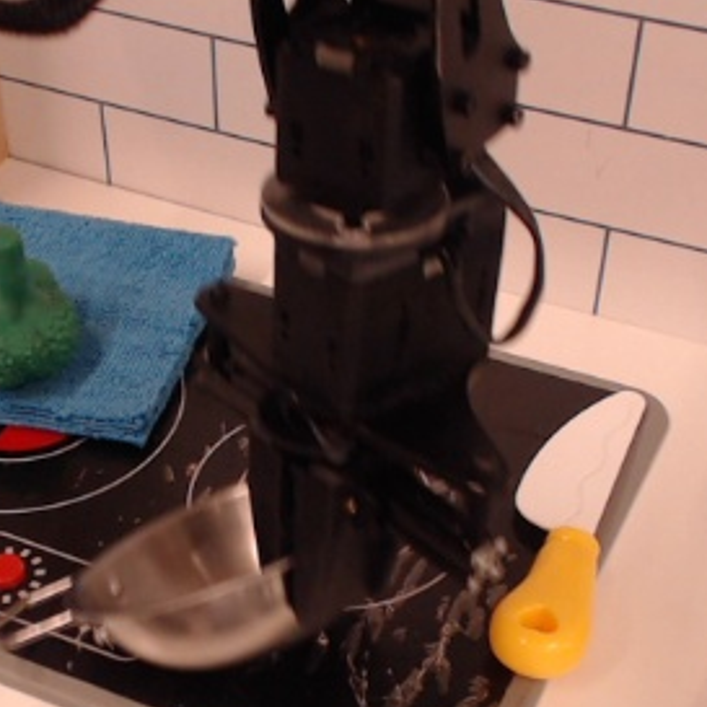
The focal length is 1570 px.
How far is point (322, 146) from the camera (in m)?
0.320
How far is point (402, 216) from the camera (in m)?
0.326
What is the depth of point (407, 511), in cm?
35.8
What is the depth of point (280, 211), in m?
0.327
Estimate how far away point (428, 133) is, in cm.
31.9
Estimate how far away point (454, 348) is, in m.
0.363
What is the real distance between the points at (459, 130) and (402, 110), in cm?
1.4
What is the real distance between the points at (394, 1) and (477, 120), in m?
0.031
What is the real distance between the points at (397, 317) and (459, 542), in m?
0.051
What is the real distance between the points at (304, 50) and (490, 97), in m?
0.041
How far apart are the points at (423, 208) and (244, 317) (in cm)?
6.5
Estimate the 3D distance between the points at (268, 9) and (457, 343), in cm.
8.8
